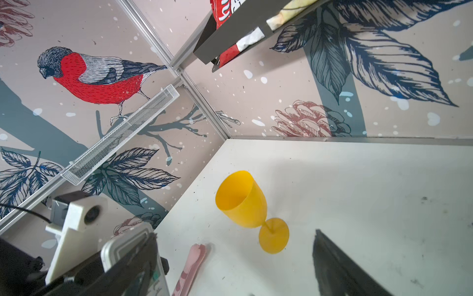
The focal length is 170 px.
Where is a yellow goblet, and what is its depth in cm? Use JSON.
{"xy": [248, 216], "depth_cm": 28.6}
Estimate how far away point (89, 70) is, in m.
0.604
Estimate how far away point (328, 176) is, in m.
0.400
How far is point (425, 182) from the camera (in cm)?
28.7
